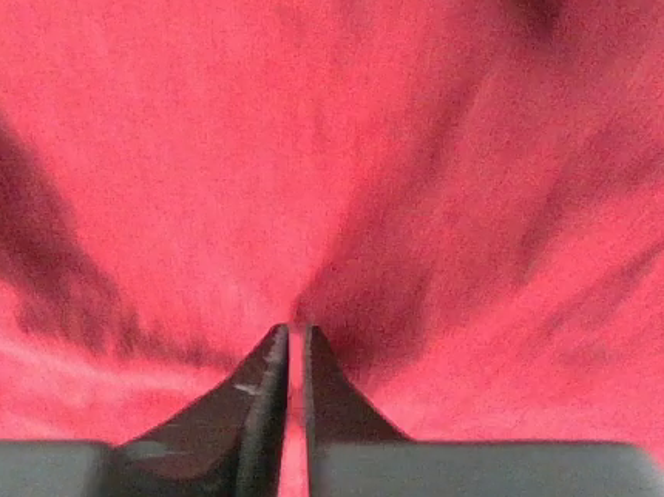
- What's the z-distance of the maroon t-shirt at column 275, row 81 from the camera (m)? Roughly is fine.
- ~0.12 metres
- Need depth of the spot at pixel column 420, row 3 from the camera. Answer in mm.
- ~109 millimetres
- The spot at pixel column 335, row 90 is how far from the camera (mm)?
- ~121 millimetres
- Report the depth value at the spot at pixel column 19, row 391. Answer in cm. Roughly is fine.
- ~19 centimetres
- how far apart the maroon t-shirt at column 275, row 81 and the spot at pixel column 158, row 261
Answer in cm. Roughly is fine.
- ~6 centimetres
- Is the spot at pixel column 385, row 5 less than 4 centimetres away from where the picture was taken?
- Nope
